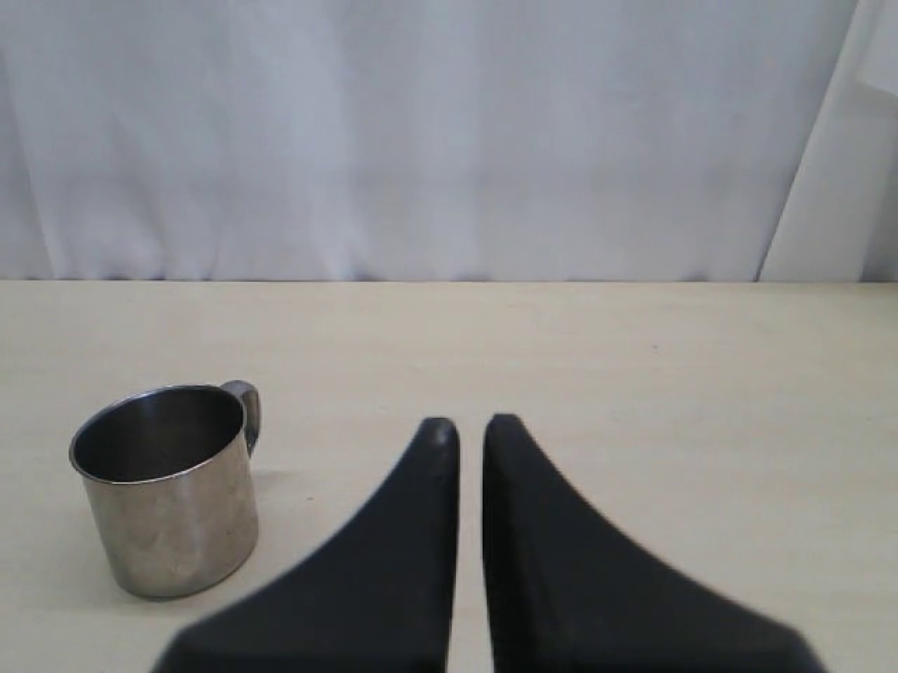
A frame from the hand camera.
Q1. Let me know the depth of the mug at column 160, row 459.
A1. 15.8 in

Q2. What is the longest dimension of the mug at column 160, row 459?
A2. 4.3 in

